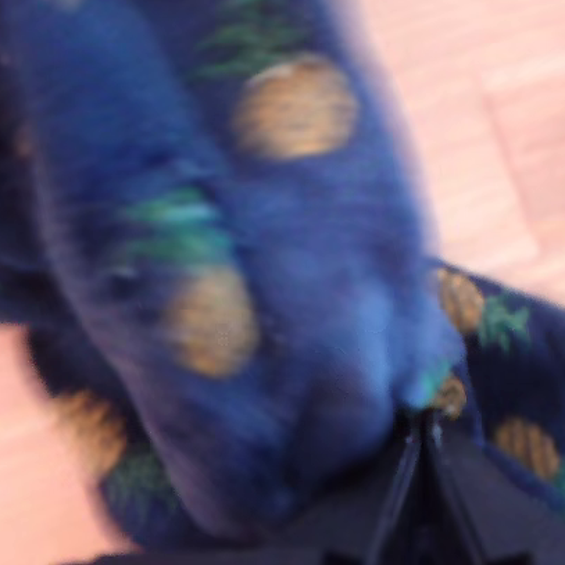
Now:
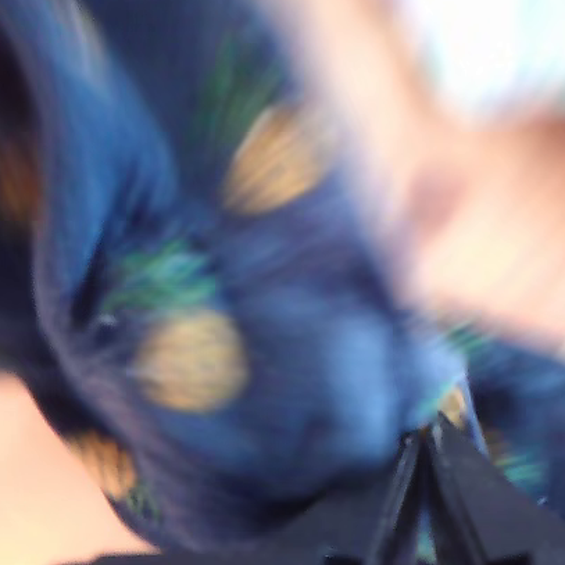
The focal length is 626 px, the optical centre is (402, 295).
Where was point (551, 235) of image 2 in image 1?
out of view
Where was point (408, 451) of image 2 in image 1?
on the gripper
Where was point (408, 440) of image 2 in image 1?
on the gripper
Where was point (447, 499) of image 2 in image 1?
on the gripper
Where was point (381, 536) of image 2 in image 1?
on the gripper
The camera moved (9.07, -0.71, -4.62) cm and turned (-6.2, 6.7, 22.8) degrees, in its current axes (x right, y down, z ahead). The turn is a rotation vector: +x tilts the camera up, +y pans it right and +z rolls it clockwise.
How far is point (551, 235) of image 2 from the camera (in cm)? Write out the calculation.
Same point in image 1: out of view, so can't triangulate
Depth by eye ≈ 23.4 cm
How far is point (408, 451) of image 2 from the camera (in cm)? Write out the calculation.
Same point in image 1: it moves with the camera, so can't triangulate
Depth by eye ≈ 11.1 cm
